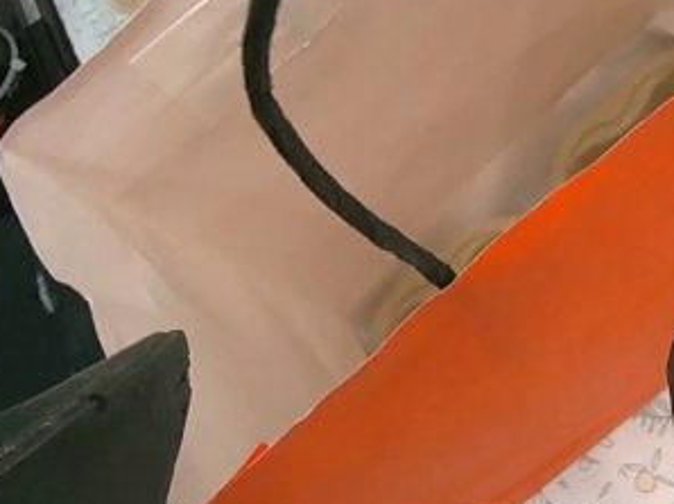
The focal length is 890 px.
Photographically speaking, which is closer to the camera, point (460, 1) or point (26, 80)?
point (460, 1)

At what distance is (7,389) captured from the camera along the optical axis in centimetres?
54.7

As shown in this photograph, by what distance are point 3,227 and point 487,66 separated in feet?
1.190

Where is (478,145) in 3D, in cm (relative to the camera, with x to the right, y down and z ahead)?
(6.4, -4.8, 39.6)

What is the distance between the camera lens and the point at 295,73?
29.1 centimetres

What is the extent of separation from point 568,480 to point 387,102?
0.646ft

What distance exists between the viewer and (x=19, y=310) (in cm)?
56.1

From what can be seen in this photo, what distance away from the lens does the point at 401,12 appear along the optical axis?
29.8 cm

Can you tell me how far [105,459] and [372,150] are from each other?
0.806 feet

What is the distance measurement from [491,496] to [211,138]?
181 millimetres

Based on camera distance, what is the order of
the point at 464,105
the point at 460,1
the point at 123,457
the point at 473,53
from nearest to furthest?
the point at 123,457, the point at 460,1, the point at 473,53, the point at 464,105

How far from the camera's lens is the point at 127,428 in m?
0.125

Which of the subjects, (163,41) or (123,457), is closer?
(123,457)

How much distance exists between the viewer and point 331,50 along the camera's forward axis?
29.3 centimetres

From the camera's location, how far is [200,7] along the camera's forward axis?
0.236m

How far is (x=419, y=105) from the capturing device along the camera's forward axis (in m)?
0.345

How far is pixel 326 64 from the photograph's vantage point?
29.6 cm

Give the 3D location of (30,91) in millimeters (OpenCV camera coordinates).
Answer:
(-200, -106, 608)

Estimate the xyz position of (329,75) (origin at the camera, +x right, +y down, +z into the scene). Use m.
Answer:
(-0.002, -0.059, 0.301)

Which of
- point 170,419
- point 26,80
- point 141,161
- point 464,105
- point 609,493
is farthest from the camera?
point 26,80

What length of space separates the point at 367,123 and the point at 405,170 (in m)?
0.048

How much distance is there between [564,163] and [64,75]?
1.159 ft

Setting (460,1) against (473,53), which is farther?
(473,53)
